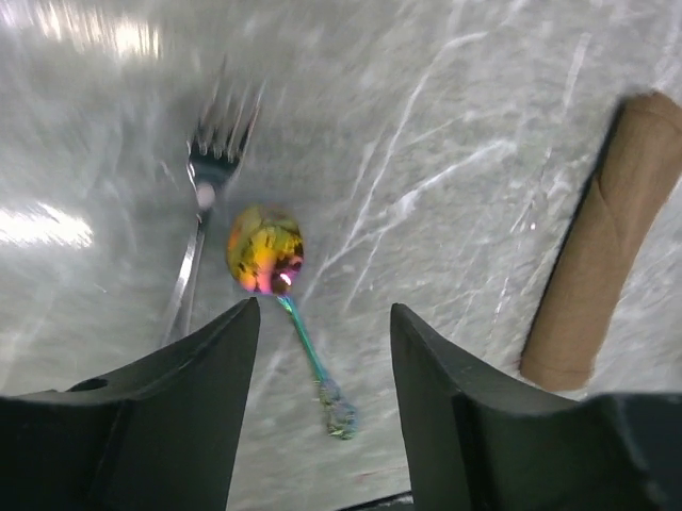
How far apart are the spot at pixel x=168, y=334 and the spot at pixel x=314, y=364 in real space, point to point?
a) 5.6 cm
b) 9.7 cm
b
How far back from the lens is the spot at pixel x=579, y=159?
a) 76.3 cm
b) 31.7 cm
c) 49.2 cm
b
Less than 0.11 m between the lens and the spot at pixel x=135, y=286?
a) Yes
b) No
b
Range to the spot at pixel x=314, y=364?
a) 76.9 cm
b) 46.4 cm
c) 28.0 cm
c
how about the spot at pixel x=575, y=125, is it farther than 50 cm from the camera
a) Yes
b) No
b
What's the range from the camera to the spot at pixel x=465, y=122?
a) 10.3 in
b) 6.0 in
a
